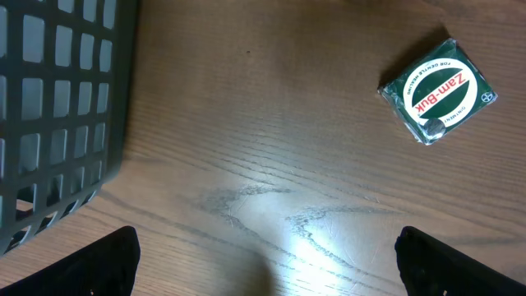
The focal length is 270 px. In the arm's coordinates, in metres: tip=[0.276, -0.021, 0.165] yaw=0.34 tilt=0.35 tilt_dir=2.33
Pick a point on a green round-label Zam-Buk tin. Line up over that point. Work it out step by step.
Green round-label Zam-Buk tin: pixel (440, 91)
Going straight down, the gripper lands at: (289, 157)
Gap right in the picture ≈ 0.122 m
Gap up in the picture ≈ 0.064 m
Picture right, in the arm's axes = (cos(yaw), sin(yaw)) = (cos(0.34), sin(0.34)) = (0.943, 0.333)
Picture up, in the arm's axes = (-sin(yaw), cos(yaw)) = (-0.333, 0.943)
Move = gap right × picture right + gap up × picture up = 0.122 × (0.943, 0.333) + 0.064 × (-0.333, 0.943) = (0.094, 0.101) m
Goal = tip + move = (0.276, -0.021) + (0.094, 0.101) = (0.370, 0.080) m
Length of the move = √(0.094² + 0.101²) = 0.138 m
Lined up already (within 0.02 m)? 0.138 ≥ 0.02, so no
